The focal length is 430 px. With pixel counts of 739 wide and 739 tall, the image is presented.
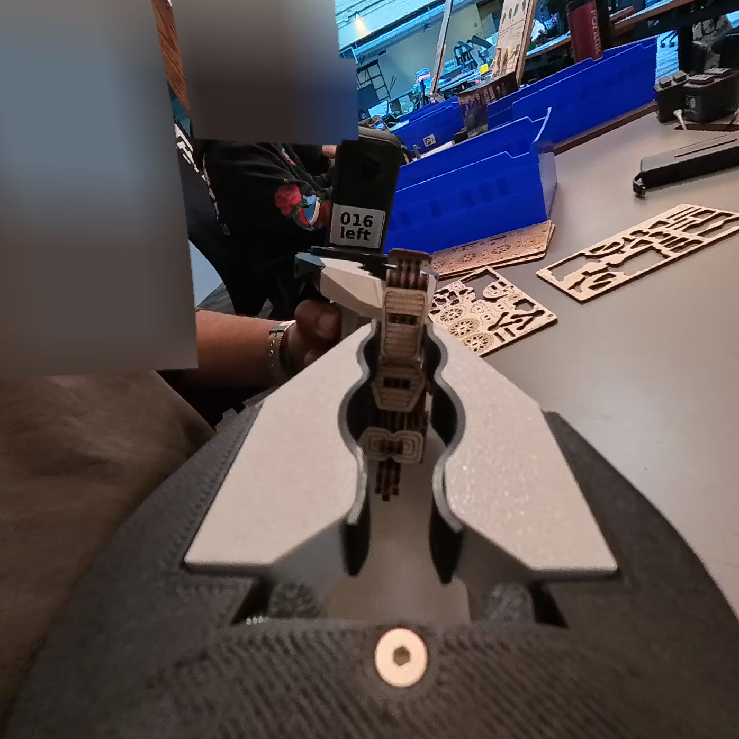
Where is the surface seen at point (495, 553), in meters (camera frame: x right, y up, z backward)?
(0.020, -0.028, -0.065)

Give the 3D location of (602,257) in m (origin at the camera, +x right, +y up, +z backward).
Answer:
(0.231, 0.112, -0.399)

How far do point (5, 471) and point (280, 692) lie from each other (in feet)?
0.763

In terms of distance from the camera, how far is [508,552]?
6.4cm

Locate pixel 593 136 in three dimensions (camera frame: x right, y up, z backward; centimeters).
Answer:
(42.5, 44.1, -76.3)

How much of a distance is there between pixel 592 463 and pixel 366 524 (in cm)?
4.4

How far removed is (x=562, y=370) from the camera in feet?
0.976

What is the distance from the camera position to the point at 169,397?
0.344 meters

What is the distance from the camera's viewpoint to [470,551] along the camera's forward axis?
0.069 metres

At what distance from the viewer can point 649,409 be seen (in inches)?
9.31

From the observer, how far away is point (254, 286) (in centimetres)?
132.3

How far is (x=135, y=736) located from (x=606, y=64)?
1.038 m

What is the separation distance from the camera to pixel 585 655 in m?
0.049

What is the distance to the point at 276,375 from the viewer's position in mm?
390

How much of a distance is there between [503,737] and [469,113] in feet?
4.343

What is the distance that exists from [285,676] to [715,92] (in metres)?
0.813

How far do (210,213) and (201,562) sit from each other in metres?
1.394

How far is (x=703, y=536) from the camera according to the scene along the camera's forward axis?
17.3 cm
